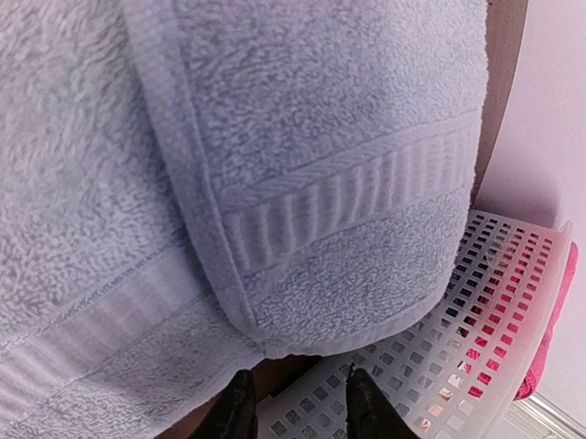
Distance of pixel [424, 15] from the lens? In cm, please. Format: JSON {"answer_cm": 6.8}
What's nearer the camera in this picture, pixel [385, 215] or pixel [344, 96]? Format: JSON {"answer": "pixel [344, 96]"}
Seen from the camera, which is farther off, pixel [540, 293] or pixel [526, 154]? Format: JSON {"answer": "pixel [526, 154]"}
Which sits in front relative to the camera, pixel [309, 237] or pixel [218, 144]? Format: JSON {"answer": "pixel [218, 144]"}
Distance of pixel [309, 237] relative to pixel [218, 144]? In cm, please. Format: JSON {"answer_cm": 3.5}
